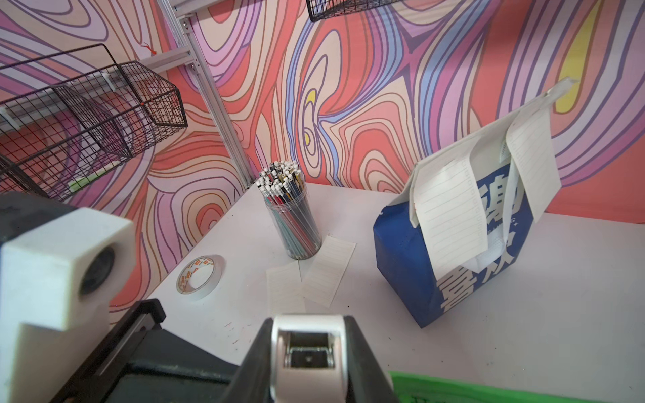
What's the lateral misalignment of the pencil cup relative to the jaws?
left 0.032 meters
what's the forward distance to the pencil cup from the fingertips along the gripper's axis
0.301 meters
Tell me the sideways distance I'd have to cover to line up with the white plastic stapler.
left 0.003 meters
